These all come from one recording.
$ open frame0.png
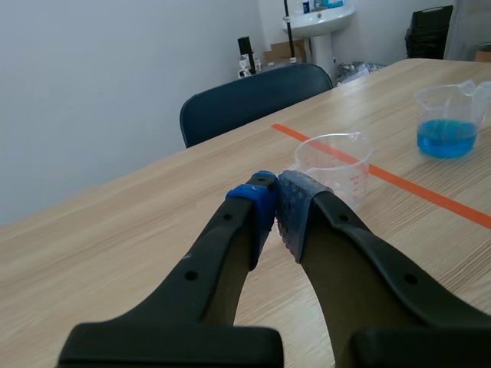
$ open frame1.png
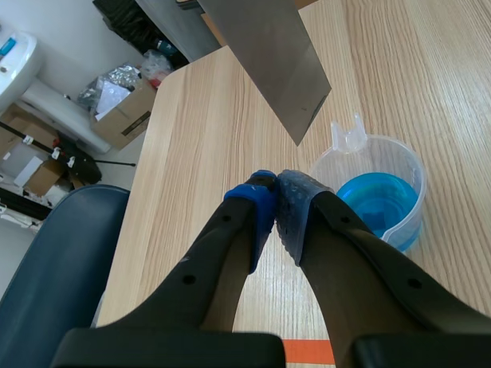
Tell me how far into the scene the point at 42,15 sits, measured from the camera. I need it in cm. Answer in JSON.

{"estimate_cm": 186.2}

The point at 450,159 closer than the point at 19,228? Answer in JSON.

{"estimate": true}

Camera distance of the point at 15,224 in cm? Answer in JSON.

{"estimate_cm": 164.6}

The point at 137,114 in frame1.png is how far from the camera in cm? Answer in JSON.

{"estimate_cm": 205.0}

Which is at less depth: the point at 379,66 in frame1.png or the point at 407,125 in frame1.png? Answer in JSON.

{"estimate": "point at 407,125 in frame1.png"}

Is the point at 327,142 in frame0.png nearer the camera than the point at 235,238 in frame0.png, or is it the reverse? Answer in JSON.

{"estimate": "point at 235,238 in frame0.png"}

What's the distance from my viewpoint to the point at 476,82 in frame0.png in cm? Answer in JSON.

{"estimate_cm": 66.5}

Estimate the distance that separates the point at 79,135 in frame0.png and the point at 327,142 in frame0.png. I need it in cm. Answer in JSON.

{"estimate_cm": 156.0}

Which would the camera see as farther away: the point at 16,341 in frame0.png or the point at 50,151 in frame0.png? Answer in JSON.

{"estimate": "point at 50,151 in frame0.png"}

